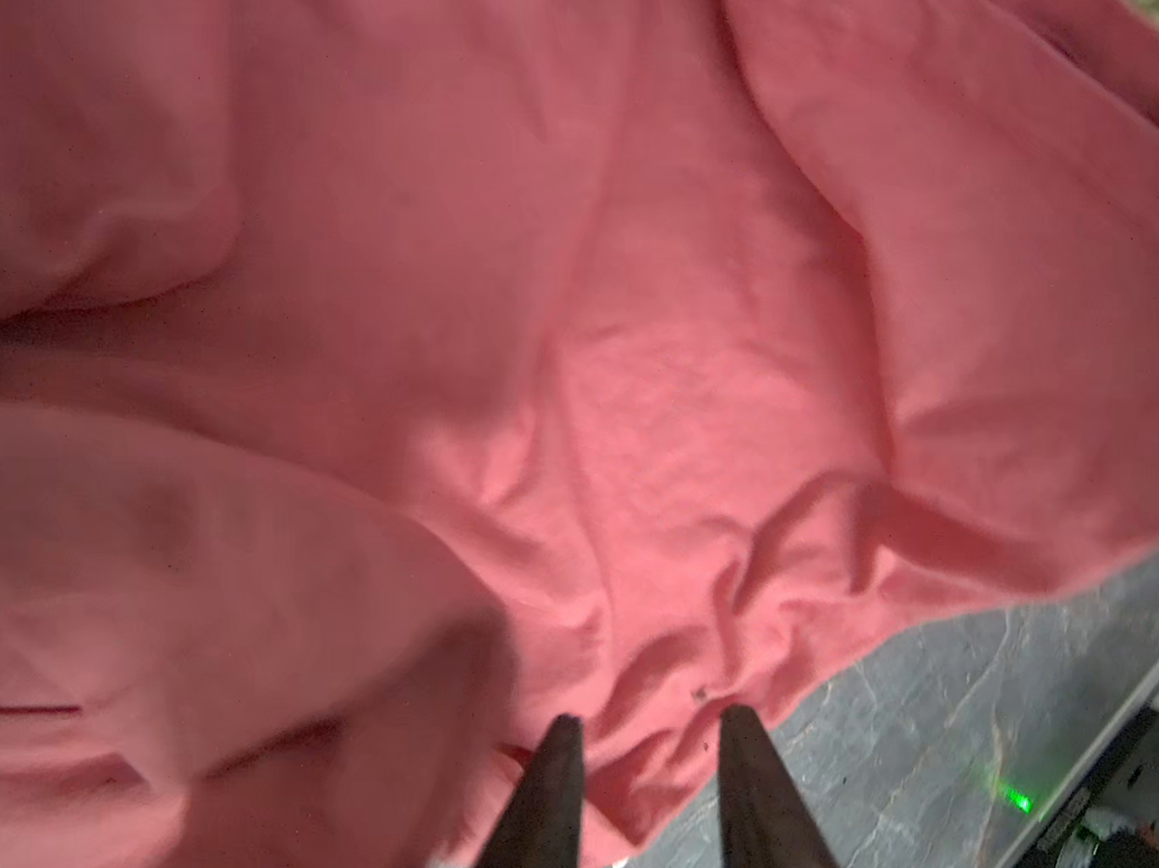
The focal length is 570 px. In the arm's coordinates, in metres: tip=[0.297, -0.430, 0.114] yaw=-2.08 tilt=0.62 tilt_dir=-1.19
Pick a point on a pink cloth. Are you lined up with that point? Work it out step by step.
Pink cloth: at (784, 286)
Going straight down, the gripper lands at: (534, 614)
Gap right in the picture: about 0.092 m
Gap up in the picture: about 0.100 m
Picture right, in the arm's axes = (cos(yaw), sin(yaw)) = (cos(-2.08), sin(-2.08)) = (-0.487, -0.873)
Picture up, in the arm's axes = (-sin(yaw), cos(yaw)) = (0.873, -0.487)
Move = gap right * picture right + gap up * picture up = 0.092 * (-0.487, -0.873) + 0.100 * (0.873, -0.487) = (0.042, -0.129) m
New position = tip + move = (0.297, -0.430) + (0.042, -0.129) = (0.339, -0.559) m
Distance to move = sqrt(0.042^2 + (-0.129)^2) = 0.136 m
Lined up (within 0.02 m)? 0.136 >= 0.02, so no
